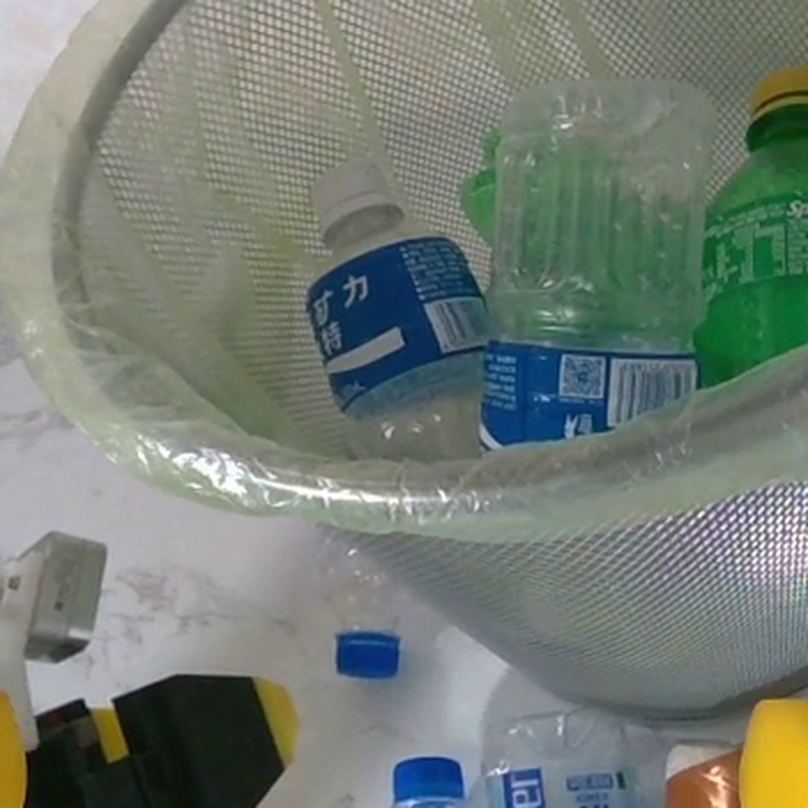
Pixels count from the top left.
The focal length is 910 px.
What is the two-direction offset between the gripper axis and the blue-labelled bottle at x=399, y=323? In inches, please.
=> right 0.2 in, down 1.4 in
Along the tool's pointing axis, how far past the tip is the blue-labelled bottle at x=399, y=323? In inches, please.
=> 8.7 in
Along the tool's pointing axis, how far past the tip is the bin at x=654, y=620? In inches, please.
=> 5.3 in
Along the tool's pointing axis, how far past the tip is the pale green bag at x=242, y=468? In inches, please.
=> 3.2 in
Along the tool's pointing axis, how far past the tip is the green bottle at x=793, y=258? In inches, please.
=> 7.6 in
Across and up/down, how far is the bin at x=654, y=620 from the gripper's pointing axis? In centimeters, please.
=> right 7.5 cm, down 9.1 cm
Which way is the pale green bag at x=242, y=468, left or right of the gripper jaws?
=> left
